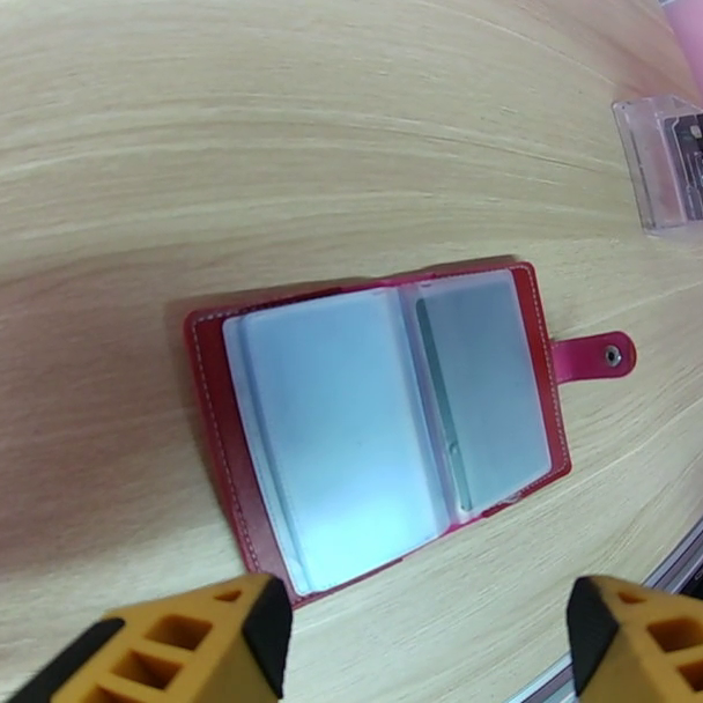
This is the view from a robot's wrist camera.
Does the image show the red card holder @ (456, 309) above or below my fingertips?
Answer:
above
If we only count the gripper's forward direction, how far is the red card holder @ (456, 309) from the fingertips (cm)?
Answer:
12.1 cm
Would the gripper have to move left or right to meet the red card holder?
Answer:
right
